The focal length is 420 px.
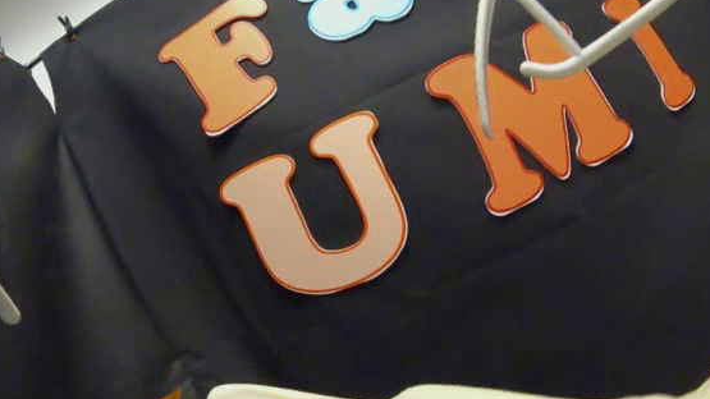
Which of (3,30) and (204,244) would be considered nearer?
(204,244)

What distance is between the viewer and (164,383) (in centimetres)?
60.7

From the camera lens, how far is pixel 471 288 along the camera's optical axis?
2.145 ft

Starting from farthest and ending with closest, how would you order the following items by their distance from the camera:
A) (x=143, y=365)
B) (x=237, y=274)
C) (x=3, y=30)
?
(x=3, y=30), (x=237, y=274), (x=143, y=365)

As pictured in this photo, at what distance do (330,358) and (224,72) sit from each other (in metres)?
0.66

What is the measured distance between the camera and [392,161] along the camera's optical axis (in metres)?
0.68

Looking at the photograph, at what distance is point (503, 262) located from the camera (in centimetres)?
64.8

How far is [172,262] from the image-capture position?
722mm

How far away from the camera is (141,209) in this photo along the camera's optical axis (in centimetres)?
73.8

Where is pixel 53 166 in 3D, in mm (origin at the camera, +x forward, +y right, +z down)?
(697, -634, -85)

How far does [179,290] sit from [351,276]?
12.99 inches

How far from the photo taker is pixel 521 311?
0.64 meters

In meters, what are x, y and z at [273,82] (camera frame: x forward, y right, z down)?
(0.731, -0.142, -0.249)

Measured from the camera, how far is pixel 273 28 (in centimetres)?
74.6

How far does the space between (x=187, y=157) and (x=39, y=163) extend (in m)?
0.33

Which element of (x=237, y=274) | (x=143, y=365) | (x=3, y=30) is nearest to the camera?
(x=143, y=365)

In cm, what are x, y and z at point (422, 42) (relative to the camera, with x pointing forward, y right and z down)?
(67.9, 14.1, -30.4)

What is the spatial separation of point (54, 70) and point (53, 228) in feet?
1.84

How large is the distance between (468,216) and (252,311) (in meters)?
0.43

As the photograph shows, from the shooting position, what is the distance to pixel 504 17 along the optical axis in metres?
0.66

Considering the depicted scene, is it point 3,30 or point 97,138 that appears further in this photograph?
point 3,30

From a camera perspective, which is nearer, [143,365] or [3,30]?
[143,365]

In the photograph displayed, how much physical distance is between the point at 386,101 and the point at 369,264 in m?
0.30
